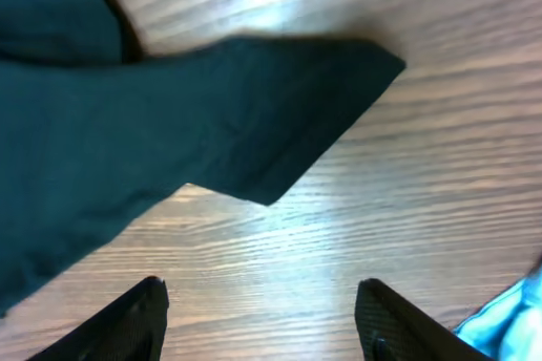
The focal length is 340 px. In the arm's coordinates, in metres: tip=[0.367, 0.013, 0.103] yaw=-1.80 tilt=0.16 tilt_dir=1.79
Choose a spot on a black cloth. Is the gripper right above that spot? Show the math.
Black cloth: at (73, 133)
Where the gripper would land: (290, 138)
Gap right in the picture: about -0.138 m
Gap up in the picture: about -0.007 m
Picture right, in the arm's axes = (cos(yaw), sin(yaw)) = (cos(-1.80), sin(-1.80)) = (-0.227, -0.974)
Picture up, in the arm's axes = (-sin(yaw), cos(yaw)) = (0.974, -0.227)
Move = gap right * picture right + gap up * picture up = -0.138 * (-0.227, -0.974) + (-0.007) * (0.974, -0.227) = (0.025, 0.136) m
Goal = tip + move = (0.367, 0.013) + (0.025, 0.136) = (0.392, 0.149) m
Length of the move = sqrt(0.025^2 + 0.136^2) = 0.138 m
Lined up (within 0.02 m)? 0.138 >= 0.02, so no
